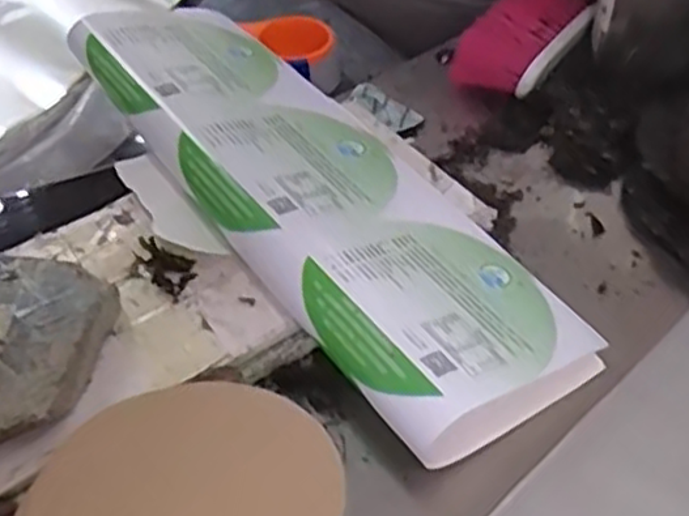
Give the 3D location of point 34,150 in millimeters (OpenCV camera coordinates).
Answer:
(-297, -103, 839)

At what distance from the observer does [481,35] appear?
754 mm

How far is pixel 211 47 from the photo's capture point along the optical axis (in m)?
0.729

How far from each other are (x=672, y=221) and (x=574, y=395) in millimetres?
168

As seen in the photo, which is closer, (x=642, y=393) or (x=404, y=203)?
(x=642, y=393)

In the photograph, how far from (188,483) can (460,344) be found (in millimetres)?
169

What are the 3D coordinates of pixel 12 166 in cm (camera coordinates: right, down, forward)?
(-31.5, -8.7, 83.1)

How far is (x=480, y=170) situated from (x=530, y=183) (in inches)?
1.63

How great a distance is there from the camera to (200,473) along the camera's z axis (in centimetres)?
47.4

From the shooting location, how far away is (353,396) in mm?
530

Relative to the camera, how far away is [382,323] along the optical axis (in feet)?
1.621

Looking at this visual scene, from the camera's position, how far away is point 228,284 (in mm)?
568

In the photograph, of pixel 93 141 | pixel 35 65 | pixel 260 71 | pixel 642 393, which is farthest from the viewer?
pixel 35 65

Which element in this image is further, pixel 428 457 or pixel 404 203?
pixel 404 203

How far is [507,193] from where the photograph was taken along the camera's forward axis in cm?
65.9

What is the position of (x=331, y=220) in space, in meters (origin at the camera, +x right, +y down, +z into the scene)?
(-0.009, -0.025, 0.570)

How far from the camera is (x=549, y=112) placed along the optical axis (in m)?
0.715

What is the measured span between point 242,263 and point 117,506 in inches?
7.05

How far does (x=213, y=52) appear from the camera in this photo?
0.720 metres

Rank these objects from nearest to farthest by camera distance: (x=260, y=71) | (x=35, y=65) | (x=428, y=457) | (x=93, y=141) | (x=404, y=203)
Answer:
1. (x=428, y=457)
2. (x=404, y=203)
3. (x=260, y=71)
4. (x=93, y=141)
5. (x=35, y=65)

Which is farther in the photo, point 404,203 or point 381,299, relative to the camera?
point 404,203

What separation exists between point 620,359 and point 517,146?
0.229m

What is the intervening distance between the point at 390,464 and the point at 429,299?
10.0 centimetres
